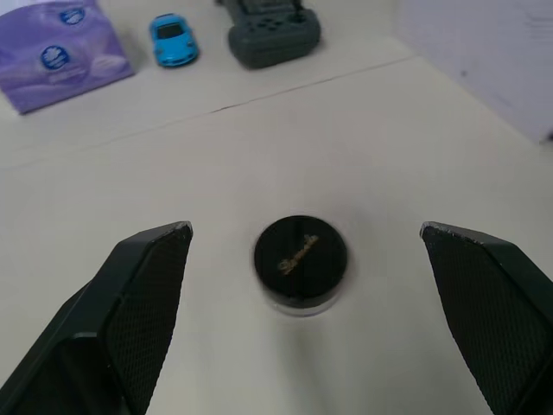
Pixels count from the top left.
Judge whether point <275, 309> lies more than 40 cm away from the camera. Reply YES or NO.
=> NO.
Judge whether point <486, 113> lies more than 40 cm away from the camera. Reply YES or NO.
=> NO.
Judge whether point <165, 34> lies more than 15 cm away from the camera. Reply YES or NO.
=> YES.
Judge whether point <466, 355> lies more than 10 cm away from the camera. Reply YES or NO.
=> NO.
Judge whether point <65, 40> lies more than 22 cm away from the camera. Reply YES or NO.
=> YES.
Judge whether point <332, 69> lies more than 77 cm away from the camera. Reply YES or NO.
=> NO.
